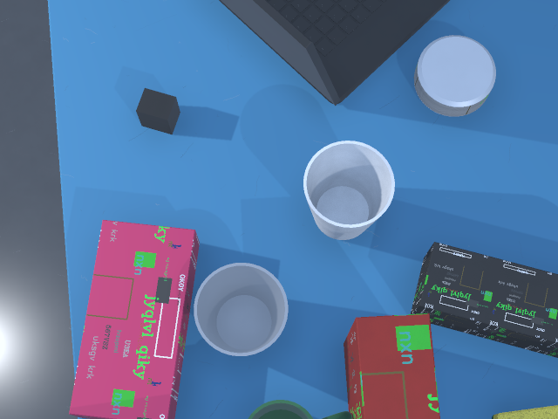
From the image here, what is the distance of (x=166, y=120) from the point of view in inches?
37.50

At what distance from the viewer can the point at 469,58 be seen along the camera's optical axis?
38.45 inches

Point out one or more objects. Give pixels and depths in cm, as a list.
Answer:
- cup (241, 309): 93.0 cm
- can (454, 75): 97.1 cm

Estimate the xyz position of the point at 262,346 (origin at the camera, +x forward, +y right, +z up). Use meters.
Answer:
(0.857, -0.015, -0.129)

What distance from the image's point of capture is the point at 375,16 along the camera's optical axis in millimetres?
1017

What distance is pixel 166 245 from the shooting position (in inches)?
35.38

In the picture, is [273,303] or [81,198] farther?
[81,198]

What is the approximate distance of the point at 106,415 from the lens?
0.852 meters

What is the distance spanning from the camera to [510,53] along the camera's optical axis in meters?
1.017

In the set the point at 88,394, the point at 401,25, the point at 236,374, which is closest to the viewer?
the point at 88,394

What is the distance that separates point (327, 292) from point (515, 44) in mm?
358

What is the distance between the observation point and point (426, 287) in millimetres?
870

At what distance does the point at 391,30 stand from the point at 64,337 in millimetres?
1017

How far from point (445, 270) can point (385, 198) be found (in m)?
0.090

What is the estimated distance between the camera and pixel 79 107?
99.9 cm

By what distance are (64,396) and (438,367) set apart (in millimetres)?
999

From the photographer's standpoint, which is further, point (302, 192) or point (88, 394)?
point (302, 192)

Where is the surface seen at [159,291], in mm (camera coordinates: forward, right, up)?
(886, -117, -80)
